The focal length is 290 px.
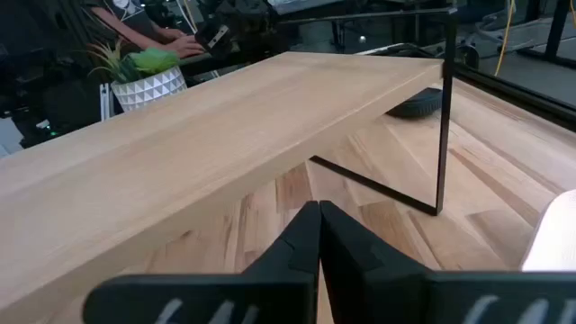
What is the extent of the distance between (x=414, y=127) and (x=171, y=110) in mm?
347

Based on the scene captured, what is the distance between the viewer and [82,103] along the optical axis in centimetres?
71.9

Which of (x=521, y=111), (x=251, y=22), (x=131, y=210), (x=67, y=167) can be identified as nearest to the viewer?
(x=131, y=210)

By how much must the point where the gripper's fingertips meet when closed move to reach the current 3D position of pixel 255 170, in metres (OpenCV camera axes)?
(-0.028, -0.015, 0.027)

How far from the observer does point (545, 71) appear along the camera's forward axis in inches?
101.96

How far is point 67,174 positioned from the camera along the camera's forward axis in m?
0.176

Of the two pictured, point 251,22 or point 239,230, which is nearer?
point 239,230

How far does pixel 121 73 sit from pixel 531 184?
2.098 feet

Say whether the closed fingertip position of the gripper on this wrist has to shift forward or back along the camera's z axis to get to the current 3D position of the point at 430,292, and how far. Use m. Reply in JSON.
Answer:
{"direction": "back", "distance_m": 0.074}

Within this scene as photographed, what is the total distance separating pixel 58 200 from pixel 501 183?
0.374m

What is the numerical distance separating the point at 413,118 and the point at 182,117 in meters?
0.365

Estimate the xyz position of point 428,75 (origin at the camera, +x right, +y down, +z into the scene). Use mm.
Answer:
(94, -61, 202)

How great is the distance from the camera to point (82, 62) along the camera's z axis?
630mm

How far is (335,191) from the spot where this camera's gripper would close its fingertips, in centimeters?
24.3

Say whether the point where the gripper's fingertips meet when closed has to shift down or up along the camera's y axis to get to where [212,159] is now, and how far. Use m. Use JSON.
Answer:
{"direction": "up", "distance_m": 0.020}

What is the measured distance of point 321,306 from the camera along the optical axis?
0.756ft

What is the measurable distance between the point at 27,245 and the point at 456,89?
0.599 meters

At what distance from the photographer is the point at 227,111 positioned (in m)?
0.214

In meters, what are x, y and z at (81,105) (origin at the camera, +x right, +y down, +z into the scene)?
(-0.532, -0.143, 0.724)

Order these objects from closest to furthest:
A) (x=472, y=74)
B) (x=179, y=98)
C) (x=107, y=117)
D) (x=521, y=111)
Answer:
(x=179, y=98)
(x=521, y=111)
(x=472, y=74)
(x=107, y=117)

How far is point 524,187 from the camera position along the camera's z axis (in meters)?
0.291

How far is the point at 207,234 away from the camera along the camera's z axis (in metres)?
0.330

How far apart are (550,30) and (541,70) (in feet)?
2.308

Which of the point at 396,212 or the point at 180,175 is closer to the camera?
the point at 180,175

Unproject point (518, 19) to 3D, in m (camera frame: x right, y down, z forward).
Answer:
(2.581, -1.645, 3.309)

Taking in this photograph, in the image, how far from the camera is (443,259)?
0.242m
